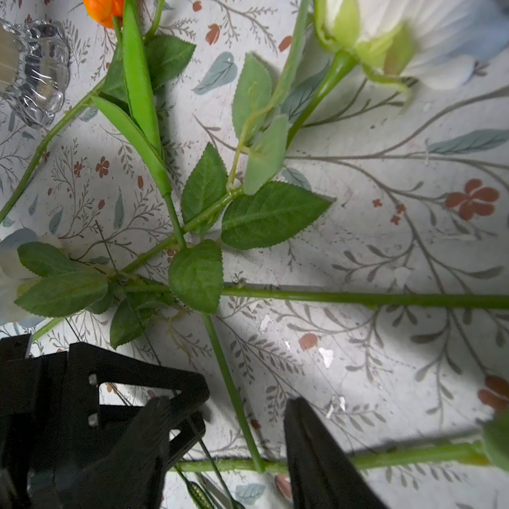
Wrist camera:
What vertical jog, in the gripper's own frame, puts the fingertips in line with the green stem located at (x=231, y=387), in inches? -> The gripper should go 2.3in down.
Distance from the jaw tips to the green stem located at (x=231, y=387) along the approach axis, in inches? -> Around 2.2in forward.
